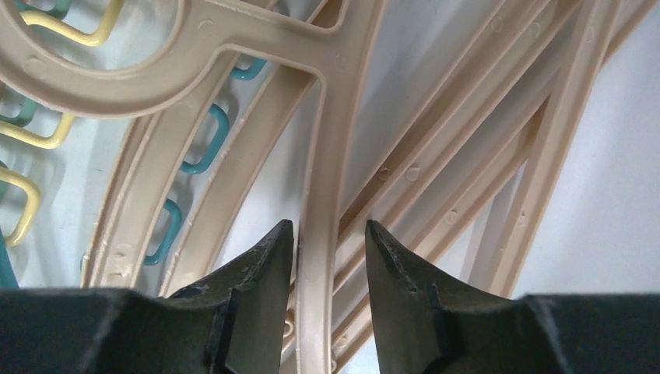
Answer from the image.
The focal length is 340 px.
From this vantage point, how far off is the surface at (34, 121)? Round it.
6 in.
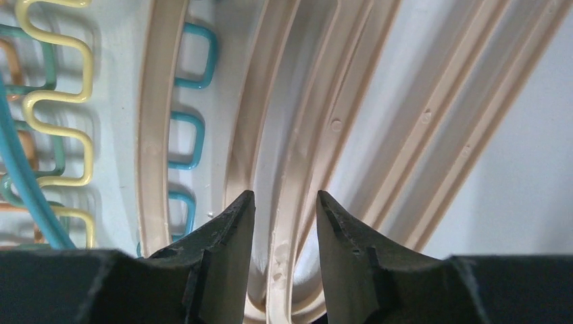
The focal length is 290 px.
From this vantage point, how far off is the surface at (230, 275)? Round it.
3 in.
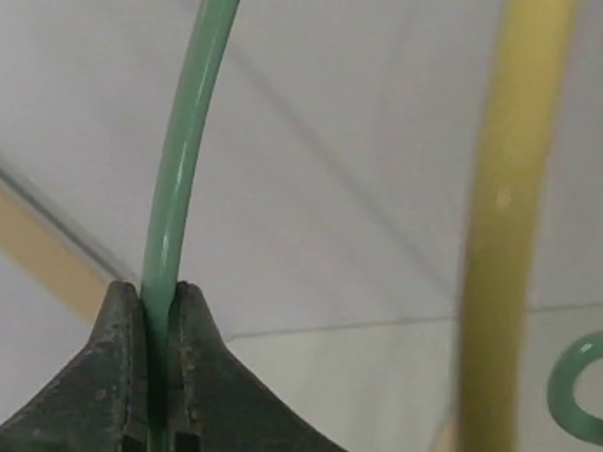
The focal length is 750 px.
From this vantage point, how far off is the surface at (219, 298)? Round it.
34 in.
